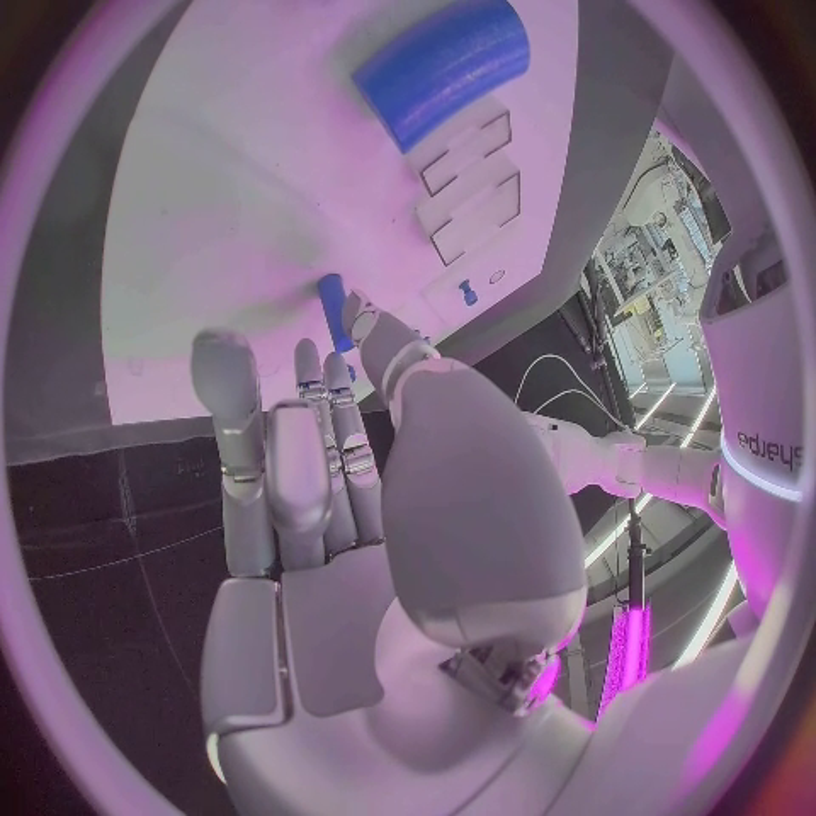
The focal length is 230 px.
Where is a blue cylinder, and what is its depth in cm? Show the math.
Pixel: (330, 288)
Edge pixels: (327, 276), (346, 350)
Size in the image = √((346 - 327)² + (350 - 276)²) = 76 px
True size ≈ 4.2 cm
Distance = focal length · true size / size in the image = 230 · 4.2 / 76 = 12.7 cm
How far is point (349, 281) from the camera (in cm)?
15.4
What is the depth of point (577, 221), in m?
0.201
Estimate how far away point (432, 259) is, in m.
0.176
